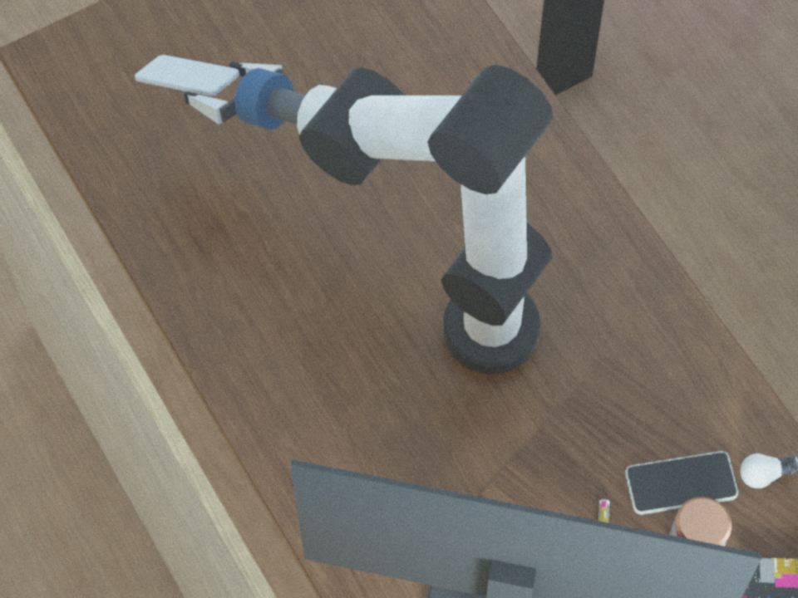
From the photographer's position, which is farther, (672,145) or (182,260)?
(672,145)

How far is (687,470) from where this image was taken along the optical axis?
8.873 feet

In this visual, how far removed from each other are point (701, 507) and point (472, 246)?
1.528ft

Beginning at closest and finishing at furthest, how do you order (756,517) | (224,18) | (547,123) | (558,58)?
(547,123), (756,517), (224,18), (558,58)

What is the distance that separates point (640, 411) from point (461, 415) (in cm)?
25.5

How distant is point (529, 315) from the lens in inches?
109.65

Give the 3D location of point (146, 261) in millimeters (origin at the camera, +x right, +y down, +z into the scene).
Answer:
(-375, -56, 2866)

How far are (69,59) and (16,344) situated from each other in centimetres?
93.9

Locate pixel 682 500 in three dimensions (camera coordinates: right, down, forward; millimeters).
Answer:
(395, 280, 2685)

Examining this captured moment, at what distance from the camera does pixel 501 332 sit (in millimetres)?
2726

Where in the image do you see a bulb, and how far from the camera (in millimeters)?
(766, 469), 2665 millimeters

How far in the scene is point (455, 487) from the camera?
270.5 centimetres

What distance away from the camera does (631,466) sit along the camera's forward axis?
2.708 m

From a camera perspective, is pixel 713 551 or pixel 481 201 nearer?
pixel 713 551

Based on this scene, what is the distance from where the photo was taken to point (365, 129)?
2485mm

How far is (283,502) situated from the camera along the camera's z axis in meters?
2.697

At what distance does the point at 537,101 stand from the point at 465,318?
0.513 metres

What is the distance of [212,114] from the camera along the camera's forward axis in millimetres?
2648
